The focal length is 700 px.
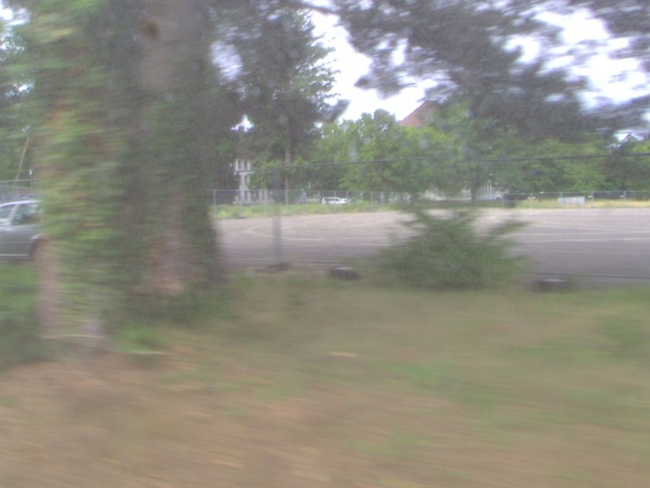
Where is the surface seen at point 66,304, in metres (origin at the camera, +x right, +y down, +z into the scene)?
(-1.79, 0.41, 4.65)

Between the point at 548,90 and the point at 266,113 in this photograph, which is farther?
the point at 266,113

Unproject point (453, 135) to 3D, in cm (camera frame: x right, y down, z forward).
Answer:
(223, -186, 1275)

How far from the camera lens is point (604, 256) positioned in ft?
56.0

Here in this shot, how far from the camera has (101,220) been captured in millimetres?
4678

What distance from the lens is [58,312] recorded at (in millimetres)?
4786

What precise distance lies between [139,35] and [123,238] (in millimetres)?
1563

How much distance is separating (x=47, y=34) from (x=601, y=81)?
693 cm

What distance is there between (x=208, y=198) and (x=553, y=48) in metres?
5.13

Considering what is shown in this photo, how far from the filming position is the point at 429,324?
6172 millimetres

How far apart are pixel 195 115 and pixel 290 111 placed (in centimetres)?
498

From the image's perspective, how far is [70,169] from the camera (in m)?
4.55

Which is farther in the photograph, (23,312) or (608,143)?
(608,143)

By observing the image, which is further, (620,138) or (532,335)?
(620,138)

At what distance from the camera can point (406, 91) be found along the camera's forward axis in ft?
42.3

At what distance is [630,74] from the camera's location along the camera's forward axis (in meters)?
8.85

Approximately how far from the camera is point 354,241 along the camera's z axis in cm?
2313

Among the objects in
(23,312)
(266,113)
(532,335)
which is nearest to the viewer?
(23,312)

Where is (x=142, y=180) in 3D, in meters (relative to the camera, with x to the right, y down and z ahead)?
(-1.32, -0.44, 4.90)

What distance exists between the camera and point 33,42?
4.32 meters

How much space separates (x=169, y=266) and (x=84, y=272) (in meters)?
2.25

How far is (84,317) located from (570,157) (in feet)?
24.4

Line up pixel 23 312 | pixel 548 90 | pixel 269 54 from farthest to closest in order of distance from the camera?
pixel 269 54
pixel 548 90
pixel 23 312
